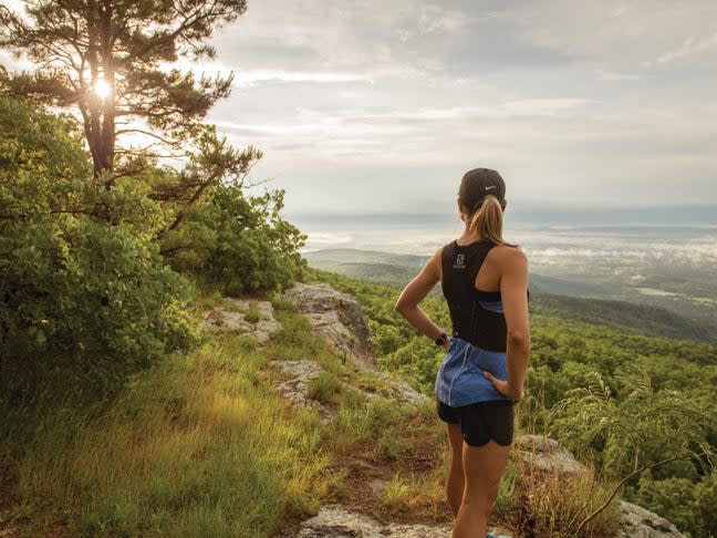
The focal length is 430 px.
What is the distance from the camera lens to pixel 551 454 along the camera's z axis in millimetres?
5616

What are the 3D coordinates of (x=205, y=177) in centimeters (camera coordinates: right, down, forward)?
(-480, -285, 1350)

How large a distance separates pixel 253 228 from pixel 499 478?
14.1m

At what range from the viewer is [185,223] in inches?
491

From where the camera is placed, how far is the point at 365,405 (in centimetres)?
681

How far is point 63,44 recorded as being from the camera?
38.6ft

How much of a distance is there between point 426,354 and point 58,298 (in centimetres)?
2860

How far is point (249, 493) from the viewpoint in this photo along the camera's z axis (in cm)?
386

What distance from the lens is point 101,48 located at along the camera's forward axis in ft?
38.3

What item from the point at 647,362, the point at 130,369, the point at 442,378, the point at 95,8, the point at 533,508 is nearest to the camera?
the point at 442,378

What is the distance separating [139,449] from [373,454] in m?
2.68

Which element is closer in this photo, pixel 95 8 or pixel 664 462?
pixel 664 462

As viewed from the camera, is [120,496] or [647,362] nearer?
[120,496]

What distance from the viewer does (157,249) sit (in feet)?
16.4

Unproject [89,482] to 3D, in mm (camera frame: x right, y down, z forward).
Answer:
(-2358, 1866, 3756)

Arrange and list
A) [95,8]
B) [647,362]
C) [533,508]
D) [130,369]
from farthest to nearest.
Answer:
[647,362]
[95,8]
[130,369]
[533,508]

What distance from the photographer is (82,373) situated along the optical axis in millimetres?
4603

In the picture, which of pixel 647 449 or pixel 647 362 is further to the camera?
pixel 647 362

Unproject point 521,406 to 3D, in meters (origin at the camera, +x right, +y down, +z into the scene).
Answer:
(3.21, 2.72, 8.59)

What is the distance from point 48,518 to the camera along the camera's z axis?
3.39m

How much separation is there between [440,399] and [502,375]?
50cm

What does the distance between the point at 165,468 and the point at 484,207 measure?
3.72 metres

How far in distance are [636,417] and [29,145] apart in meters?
6.24
